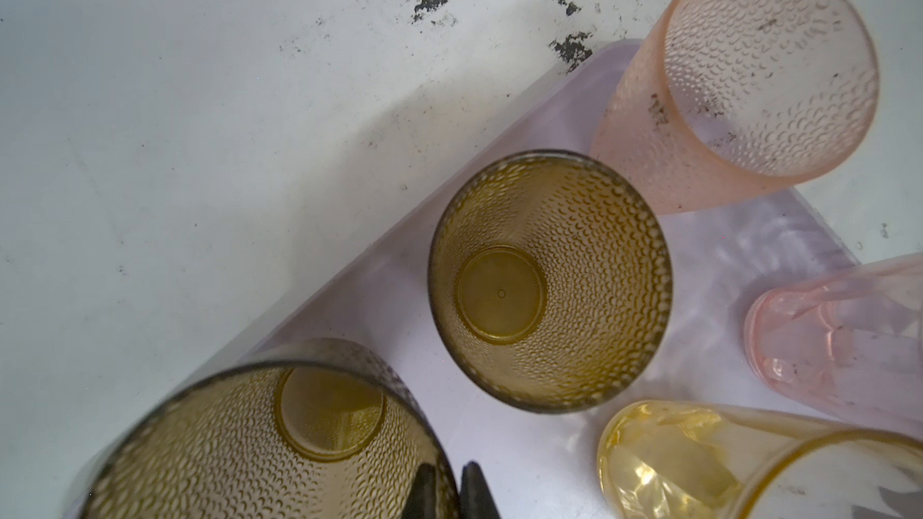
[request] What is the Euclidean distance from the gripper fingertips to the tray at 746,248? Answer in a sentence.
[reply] It measures 19.8 cm.
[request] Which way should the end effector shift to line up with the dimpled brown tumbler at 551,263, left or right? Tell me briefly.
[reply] Easy: right.
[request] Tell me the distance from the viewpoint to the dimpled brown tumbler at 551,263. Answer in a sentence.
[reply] I'd say 16.8 cm.
